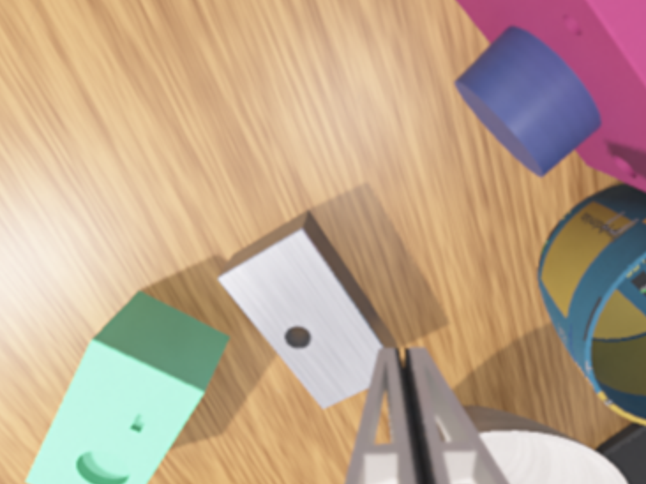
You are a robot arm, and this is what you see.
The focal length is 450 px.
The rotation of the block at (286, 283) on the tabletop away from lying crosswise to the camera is 57 deg.
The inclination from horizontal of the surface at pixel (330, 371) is 0 deg.
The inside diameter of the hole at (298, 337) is 1 cm.
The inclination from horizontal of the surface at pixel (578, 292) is 88 deg.
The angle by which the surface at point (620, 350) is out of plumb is 8 deg.
